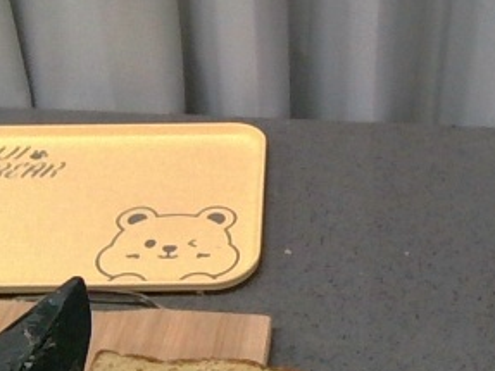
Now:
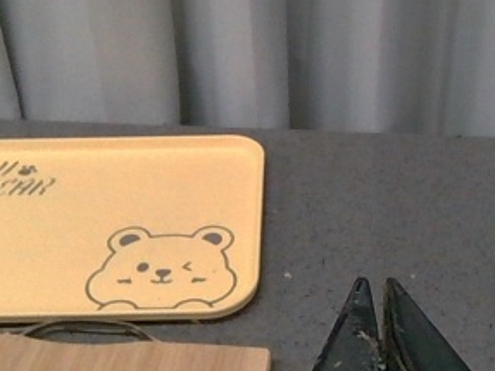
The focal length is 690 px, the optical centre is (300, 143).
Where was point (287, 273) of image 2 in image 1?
[287, 250]
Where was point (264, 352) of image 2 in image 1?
[265, 320]
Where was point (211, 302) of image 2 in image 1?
[215, 275]
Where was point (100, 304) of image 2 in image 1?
[110, 276]
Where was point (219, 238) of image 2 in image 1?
[223, 218]
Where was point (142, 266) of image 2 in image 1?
[149, 242]
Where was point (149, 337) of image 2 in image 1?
[156, 305]
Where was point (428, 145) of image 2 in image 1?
[423, 134]
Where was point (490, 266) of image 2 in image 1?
[480, 245]
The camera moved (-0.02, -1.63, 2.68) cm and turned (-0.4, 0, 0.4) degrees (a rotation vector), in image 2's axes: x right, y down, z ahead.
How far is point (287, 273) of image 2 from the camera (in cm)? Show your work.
In image 1: (287, 250)
Lens distortion: small
With the camera's turn undone = (287, 250) rotated by (0.4, 0, -0.4) degrees = (288, 245)
Disparity in y = 245 - 273 = -28 px
Pixels from centre = 245 - 143 = 102 px
Depth = (focal length * move down - pixels from centre * move ahead) / disparity = (690 * (-1.63) - 102 * 2.68) / (-28) = (-1124.7 - 273.36) / (-28) = -1398.06 / (-28) = 49.9 cm
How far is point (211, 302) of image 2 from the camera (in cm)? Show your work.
In image 1: (215, 275)
Lens distortion: small
With the camera's turn undone = (215, 275) rotated by (0.4, 0, -0.4) degrees = (216, 271)
Disparity in y = 271 - 302 = -31 px
Pixels from centre = 271 - 143 = 128 px
Depth = (focal length * move down - pixels from centre * move ahead) / disparity = (690 * (-1.63) - 128 * 2.68) / (-31) = (-1124.7 - 343.04) / (-31) = -1467.74 / (-31) = 47.3 cm
